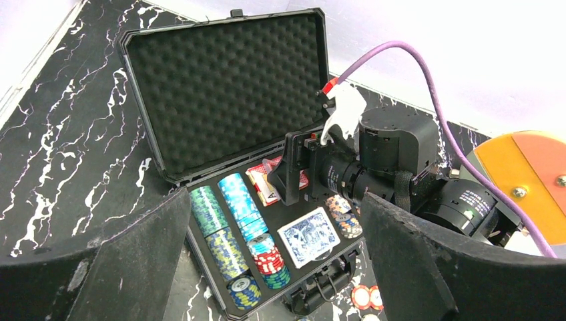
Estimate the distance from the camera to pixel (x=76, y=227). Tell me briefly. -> The image puts pixel (x=76, y=227) at a depth of 407 millimetres.
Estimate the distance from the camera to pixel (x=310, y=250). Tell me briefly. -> The image puts pixel (x=310, y=250) at a depth of 450 millimetres.
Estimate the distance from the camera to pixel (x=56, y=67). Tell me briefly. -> The image puts pixel (x=56, y=67) at a depth of 481 millimetres.
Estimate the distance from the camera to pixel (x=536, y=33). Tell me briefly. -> The image puts pixel (x=536, y=33) at a depth of 557 millimetres.
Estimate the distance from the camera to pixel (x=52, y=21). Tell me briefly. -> The image puts pixel (x=52, y=21) at a depth of 500 millimetres.
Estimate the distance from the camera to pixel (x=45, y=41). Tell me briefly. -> The image puts pixel (x=45, y=41) at a depth of 491 millimetres.
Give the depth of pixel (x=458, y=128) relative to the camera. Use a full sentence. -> The estimated depth of pixel (x=458, y=128) from the camera is 802 millimetres.
